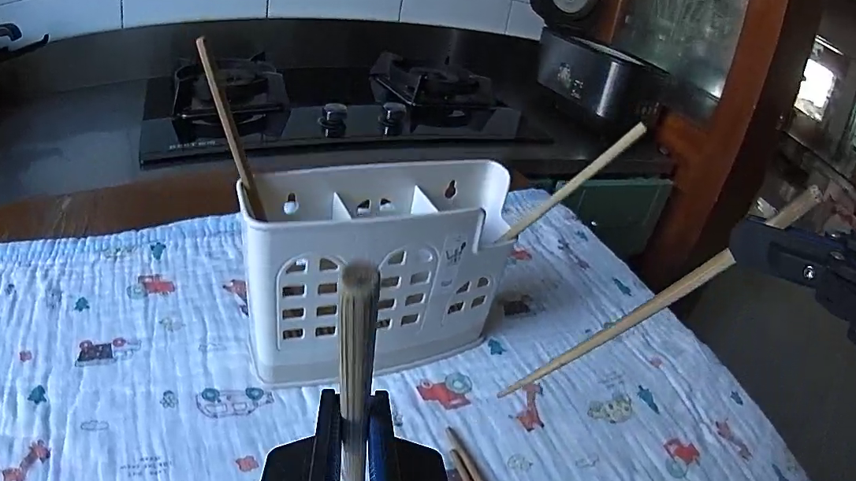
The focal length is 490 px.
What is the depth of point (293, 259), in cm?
28.0
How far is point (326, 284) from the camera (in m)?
0.300
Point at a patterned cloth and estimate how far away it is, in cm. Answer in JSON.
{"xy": [76, 386], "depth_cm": 32.5}
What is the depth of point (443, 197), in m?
0.363
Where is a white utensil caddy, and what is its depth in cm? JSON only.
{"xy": [427, 223], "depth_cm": 28.9}
